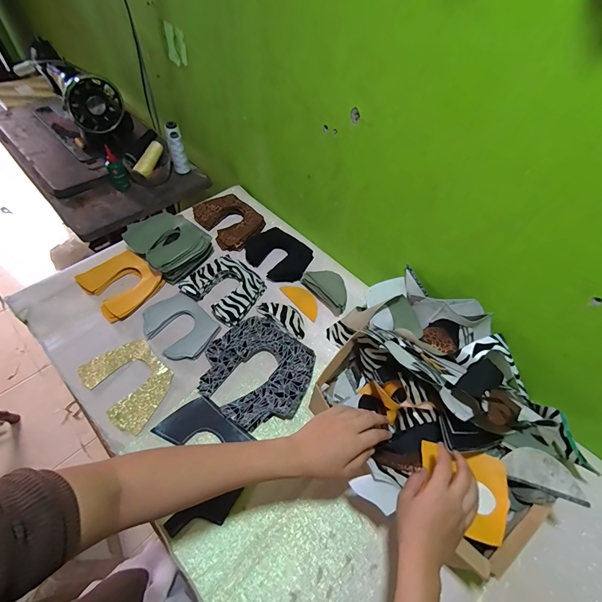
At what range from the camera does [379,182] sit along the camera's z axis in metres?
0.603

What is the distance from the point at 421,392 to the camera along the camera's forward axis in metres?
0.504

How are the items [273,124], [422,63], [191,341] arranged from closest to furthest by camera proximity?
[422,63] → [191,341] → [273,124]

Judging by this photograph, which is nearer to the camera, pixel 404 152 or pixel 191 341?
pixel 404 152

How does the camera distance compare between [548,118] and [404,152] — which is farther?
[404,152]

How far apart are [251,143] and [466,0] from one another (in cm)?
54.7

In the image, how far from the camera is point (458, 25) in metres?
0.393

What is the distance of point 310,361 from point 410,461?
0.233 meters

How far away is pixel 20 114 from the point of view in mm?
1028

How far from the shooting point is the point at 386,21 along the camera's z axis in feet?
1.442

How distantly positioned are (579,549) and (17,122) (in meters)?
1.678

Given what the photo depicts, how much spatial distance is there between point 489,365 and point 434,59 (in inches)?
18.02

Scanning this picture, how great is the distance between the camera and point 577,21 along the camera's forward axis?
0.321 metres

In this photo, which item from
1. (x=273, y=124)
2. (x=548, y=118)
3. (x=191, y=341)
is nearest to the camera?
(x=548, y=118)

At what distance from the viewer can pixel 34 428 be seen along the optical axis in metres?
1.175

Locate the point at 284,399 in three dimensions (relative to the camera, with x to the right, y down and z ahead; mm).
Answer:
(-29, 176, 582)

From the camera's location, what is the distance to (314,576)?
465 mm

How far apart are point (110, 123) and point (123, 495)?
0.961 m

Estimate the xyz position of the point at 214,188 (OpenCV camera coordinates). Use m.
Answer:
(-0.260, -0.340, 0.987)

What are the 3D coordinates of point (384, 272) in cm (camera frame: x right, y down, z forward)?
(17.9, -6.1, 70.1)

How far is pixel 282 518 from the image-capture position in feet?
1.650

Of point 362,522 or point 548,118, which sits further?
point 362,522

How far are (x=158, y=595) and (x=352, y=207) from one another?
2.283ft
